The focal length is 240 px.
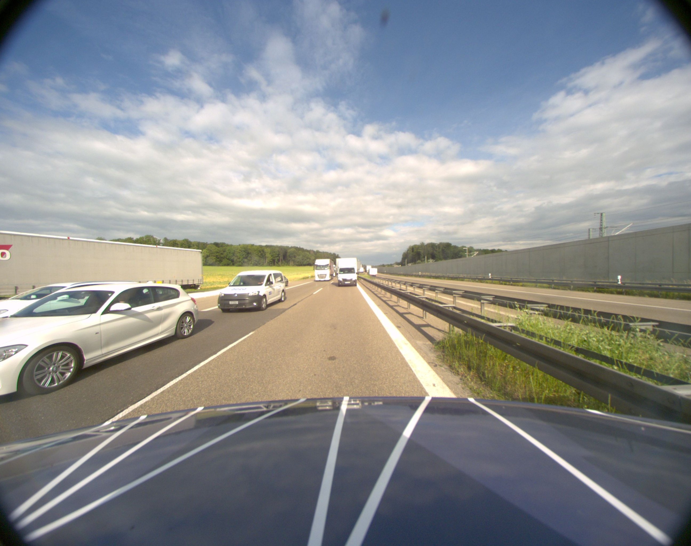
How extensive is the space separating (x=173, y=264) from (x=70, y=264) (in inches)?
247

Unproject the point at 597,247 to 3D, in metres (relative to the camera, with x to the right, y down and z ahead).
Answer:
(25.02, -2.77, 24.18)

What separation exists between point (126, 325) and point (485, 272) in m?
48.6

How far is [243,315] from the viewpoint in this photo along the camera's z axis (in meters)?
9.99

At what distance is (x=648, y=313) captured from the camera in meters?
9.21

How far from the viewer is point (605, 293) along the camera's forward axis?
18402mm

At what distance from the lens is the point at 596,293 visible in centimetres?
1842

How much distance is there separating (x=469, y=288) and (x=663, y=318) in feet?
48.1

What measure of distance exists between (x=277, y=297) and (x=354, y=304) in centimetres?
391

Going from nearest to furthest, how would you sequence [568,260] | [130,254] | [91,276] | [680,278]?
[91,276], [130,254], [680,278], [568,260]

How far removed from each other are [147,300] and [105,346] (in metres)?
1.23

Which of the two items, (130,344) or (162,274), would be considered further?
(162,274)

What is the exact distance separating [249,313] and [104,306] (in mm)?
5540

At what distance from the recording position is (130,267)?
17.0 metres

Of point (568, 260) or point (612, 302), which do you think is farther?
point (568, 260)

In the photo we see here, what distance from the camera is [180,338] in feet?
19.0

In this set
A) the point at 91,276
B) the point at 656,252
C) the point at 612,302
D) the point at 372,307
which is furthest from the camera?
the point at 656,252

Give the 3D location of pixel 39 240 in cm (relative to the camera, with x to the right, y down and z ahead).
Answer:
(-1636, -185, 1293)

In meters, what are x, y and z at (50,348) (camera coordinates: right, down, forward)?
(-4.04, 0.99, 3.31)

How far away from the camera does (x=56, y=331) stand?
141 inches

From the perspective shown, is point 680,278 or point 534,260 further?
point 534,260

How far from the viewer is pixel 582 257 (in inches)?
1014

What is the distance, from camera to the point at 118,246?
16.4m
